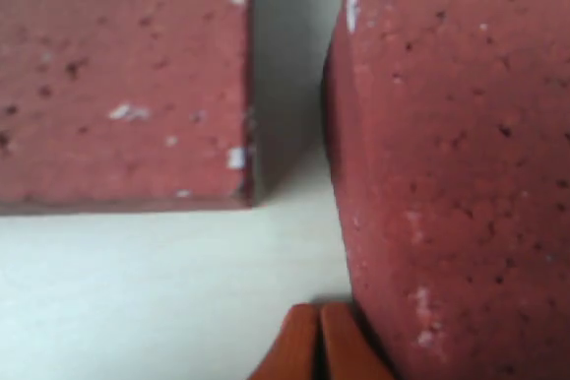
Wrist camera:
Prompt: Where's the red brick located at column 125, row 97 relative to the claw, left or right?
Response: left

